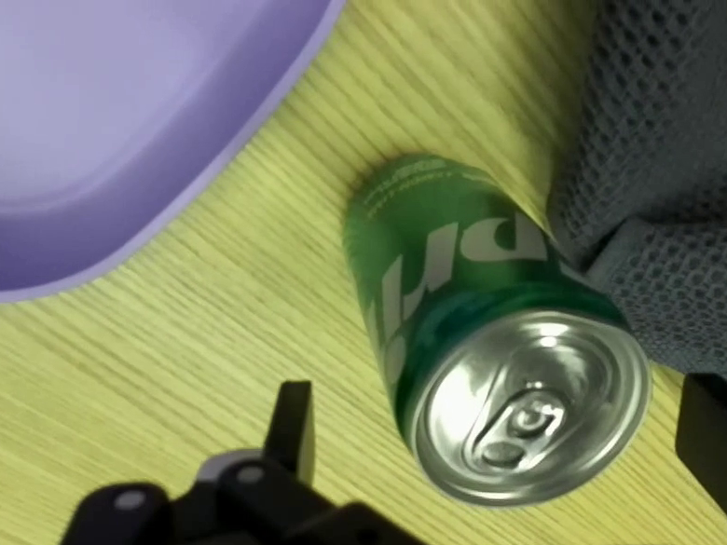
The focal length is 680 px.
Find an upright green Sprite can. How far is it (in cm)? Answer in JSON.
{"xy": [418, 242], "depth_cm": 18.0}
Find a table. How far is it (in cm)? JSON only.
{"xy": [140, 391], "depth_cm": 25.5}
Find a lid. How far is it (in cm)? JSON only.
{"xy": [530, 420], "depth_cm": 15.7}
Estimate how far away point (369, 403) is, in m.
0.274
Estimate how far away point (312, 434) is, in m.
0.152
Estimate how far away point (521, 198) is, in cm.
23.9
